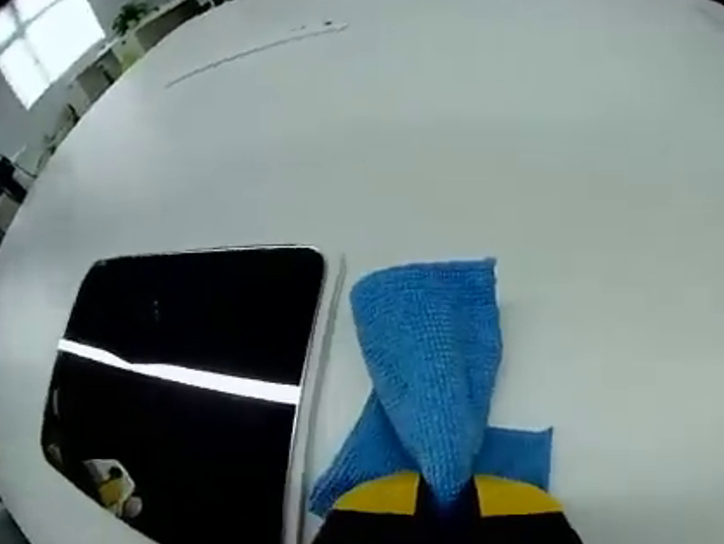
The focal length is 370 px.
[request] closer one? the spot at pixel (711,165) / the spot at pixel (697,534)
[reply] spot at pixel (697,534)
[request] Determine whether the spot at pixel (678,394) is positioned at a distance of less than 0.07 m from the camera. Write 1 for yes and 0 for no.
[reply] 0
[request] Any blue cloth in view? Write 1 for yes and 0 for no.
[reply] 1
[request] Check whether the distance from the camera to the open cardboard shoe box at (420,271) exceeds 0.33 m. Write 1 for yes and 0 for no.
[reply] No open cardboard shoe box in this image.
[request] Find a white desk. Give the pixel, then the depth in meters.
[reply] (633,203), 0.153 m
